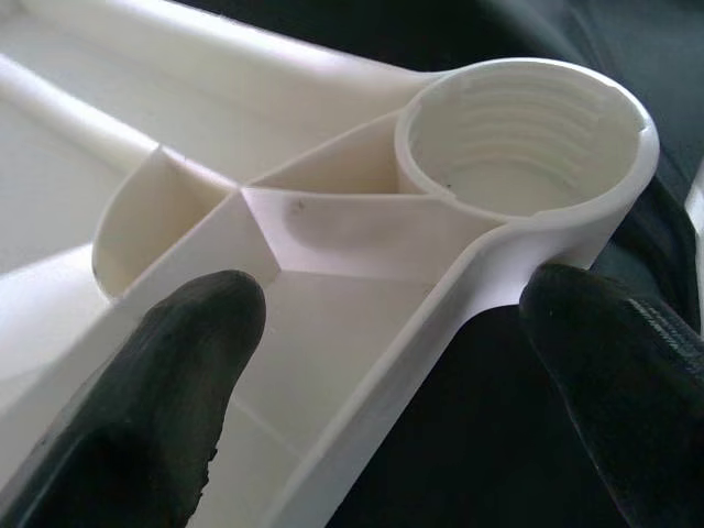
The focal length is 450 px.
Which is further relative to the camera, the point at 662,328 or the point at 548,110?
the point at 548,110

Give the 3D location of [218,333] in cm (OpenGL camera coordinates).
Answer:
(-2.4, -1.2, -7.8)

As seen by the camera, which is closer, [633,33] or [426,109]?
[426,109]

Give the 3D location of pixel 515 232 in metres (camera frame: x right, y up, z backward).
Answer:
(0.034, 0.006, -0.095)

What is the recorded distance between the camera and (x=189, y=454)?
67 millimetres

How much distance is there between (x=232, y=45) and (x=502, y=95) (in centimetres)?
12.7

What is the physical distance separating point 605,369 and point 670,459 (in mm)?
16

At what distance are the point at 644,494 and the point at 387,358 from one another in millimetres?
45

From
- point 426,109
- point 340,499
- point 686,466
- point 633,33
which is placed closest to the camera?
point 686,466

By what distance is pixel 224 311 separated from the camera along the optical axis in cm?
8.3

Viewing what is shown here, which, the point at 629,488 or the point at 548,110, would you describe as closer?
the point at 629,488

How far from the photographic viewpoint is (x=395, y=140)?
120 millimetres

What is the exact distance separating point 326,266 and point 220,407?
0.071m

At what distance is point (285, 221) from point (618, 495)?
4.21 inches

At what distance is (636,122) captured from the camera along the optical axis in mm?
119

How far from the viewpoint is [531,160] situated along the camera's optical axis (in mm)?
139

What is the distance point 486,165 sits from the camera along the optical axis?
0.140m

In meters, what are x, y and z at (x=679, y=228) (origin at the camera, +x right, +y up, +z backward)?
(0.098, 0.011, -0.136)

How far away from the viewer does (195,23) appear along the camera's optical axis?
0.211 meters

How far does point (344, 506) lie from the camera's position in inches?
3.94

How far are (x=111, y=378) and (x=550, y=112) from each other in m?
0.128

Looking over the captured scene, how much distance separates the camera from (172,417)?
6.3 cm

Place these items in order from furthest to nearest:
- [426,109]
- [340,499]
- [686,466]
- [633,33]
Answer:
1. [633,33]
2. [426,109]
3. [340,499]
4. [686,466]
